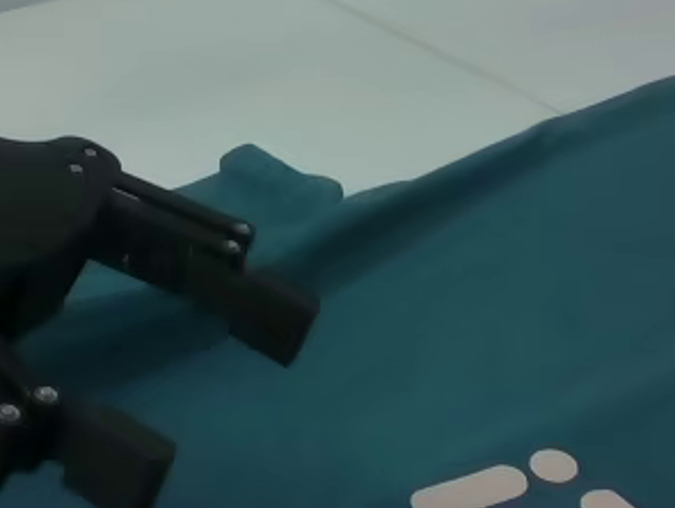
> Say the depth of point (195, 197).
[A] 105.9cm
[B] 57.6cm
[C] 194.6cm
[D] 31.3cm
[B] 57.6cm
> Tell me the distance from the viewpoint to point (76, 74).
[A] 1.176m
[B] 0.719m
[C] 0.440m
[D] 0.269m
[B] 0.719m
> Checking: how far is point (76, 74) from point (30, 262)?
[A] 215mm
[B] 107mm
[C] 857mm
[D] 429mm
[D] 429mm
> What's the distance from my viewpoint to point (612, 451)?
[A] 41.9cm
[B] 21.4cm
[A] 41.9cm
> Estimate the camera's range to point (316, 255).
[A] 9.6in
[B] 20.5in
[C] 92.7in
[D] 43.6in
[B] 20.5in
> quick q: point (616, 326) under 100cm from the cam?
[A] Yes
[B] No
[A] Yes
